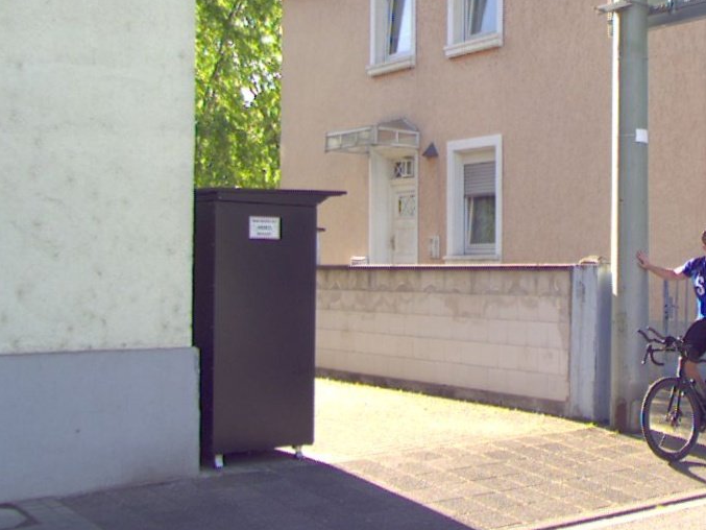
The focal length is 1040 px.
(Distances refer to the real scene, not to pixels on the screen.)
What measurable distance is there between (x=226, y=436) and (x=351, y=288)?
226 inches

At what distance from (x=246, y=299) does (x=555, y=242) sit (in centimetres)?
815

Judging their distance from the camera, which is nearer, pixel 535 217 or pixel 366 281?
pixel 366 281

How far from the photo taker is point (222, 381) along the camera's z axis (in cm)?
753

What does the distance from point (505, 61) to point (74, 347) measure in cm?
1047

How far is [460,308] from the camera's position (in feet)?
37.3

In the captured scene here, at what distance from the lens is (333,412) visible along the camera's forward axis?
33.1ft

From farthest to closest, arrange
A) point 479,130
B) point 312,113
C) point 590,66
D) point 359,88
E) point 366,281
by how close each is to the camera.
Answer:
1. point 312,113
2. point 359,88
3. point 479,130
4. point 590,66
5. point 366,281

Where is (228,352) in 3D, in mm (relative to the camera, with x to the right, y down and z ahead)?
(-872, 600, 7534)

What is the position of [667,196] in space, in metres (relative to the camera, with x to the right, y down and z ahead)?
(4.13, -0.86, 13.21)

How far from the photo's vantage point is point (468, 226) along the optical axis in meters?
16.9

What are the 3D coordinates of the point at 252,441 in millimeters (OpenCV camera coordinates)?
(-707, 1237, 7599)

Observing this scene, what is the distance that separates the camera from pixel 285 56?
69.6 ft

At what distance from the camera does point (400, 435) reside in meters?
8.79

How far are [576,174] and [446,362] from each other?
435cm

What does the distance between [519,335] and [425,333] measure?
61.6 inches

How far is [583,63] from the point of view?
14.4 meters

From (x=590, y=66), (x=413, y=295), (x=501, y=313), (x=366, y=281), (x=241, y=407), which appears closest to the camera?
(x=241, y=407)

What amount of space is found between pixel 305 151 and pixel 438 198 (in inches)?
170

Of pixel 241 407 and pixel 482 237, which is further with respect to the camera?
pixel 482 237

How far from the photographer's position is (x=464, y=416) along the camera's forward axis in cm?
973

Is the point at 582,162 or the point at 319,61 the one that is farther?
the point at 319,61

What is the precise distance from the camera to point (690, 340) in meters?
8.33
